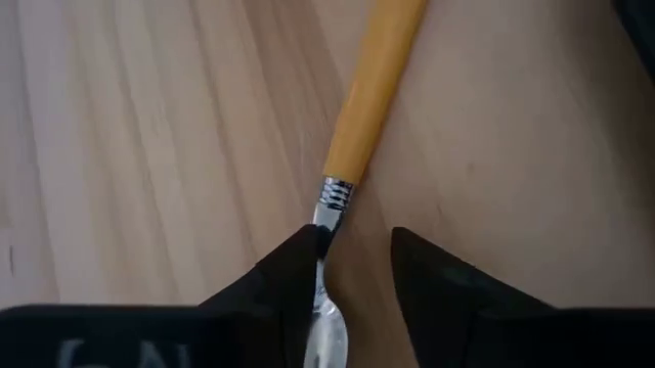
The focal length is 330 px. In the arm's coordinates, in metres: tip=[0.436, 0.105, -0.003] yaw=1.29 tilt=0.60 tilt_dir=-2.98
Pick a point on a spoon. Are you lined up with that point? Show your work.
Spoon: at (374, 92)
Where the gripper would land if it went straight down: (362, 245)
Error right in the image ≈ 0.006 m
Error up in the image ≈ 0.050 m
Image right, in the arm's axes = (cos(yaw), sin(yaw)) = (cos(1.29), sin(1.29)) = (0.277, 0.961)
Image up, in the arm's axes = (-sin(yaw), cos(yaw)) = (-0.961, 0.277)
Move = error right × image right + error up × image up = 0.006 × (0.277, 0.961) + 0.050 × (-0.961, 0.277) = (-0.046, 0.020) m
Target = tip + move = (0.436, 0.105) + (-0.046, 0.020) = (0.390, 0.125) m
Distance to move = √((-0.046)² + 0.020²) = 0.050 m
Lined up (within 0.02 m)? 0.050 ≥ 0.02, so no
